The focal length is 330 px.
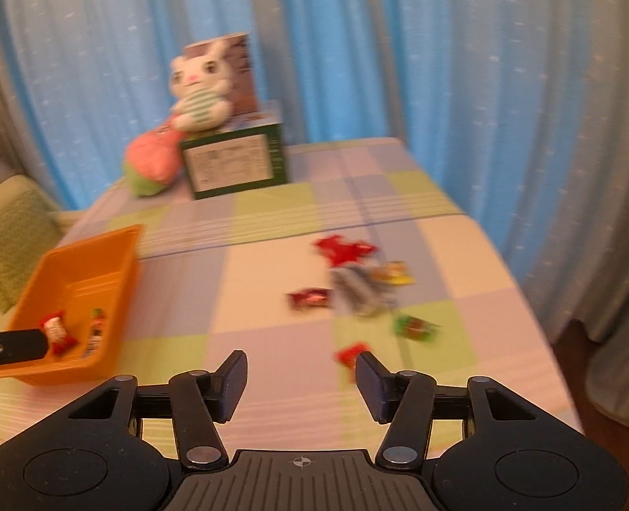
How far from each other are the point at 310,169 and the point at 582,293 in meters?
1.02

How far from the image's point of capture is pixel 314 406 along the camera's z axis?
11.67 inches

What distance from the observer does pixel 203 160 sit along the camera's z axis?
60.3 centimetres

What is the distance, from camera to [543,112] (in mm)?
712

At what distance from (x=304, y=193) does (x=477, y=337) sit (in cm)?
39.9

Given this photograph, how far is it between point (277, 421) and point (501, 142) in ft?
2.87

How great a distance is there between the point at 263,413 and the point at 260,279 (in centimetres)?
19.5

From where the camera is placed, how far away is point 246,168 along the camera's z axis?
0.62 metres

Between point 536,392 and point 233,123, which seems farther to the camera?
point 233,123

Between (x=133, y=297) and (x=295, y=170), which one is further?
(x=295, y=170)

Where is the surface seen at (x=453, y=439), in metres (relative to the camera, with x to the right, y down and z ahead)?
(0.122, 0.155, 0.239)

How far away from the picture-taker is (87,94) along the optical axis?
36.41 inches

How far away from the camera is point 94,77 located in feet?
2.86

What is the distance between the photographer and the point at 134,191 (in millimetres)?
694

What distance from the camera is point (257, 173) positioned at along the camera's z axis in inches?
24.93

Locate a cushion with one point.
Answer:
(11,236)

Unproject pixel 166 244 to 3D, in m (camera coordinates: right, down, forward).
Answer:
(-0.254, -0.022, 0.538)

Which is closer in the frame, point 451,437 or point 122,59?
point 451,437
